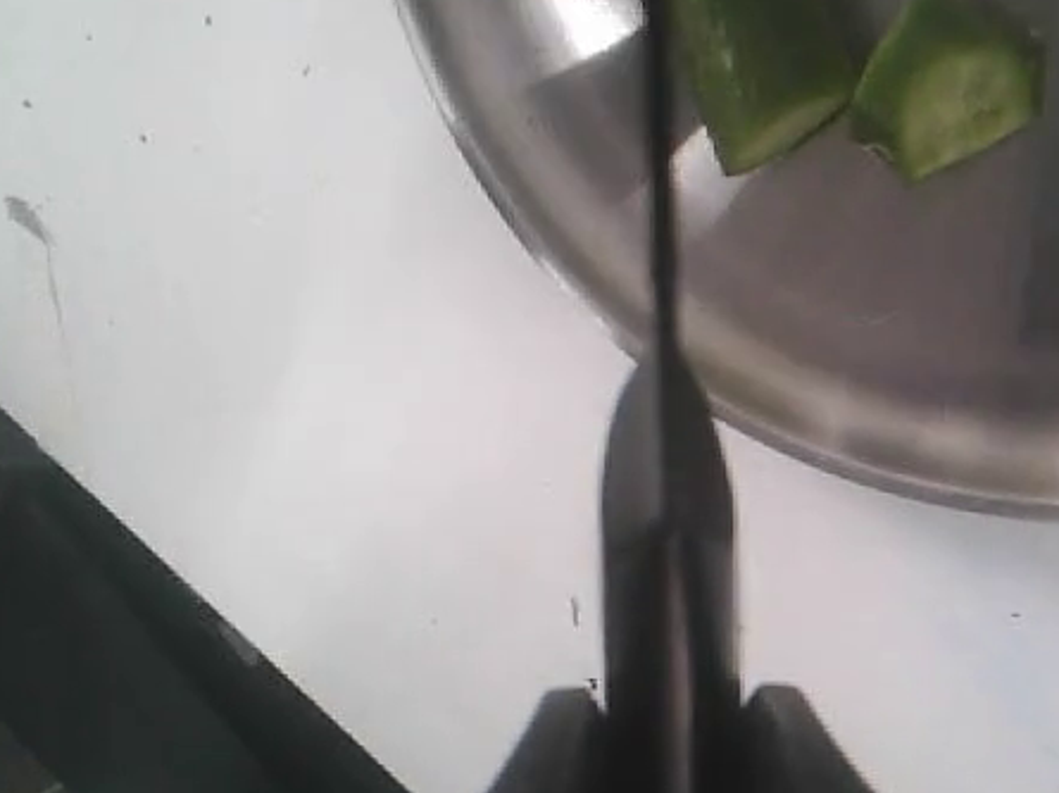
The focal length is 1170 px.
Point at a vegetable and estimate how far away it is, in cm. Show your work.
Pixel: (948, 89)
Endpoints: (893, 164), (1007, 14)
Size in pixels = sqrt((1007 - 893)^2 + (164 - 14)^2) = 188 px
Physical size: about 3.0 cm
Distance from the camera = focal length * physical size / size in pixels = 1170 * 3.0 / 188 = 18.7 cm
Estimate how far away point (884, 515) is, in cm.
23.8
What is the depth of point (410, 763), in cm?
32.9
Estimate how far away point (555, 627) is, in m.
0.288
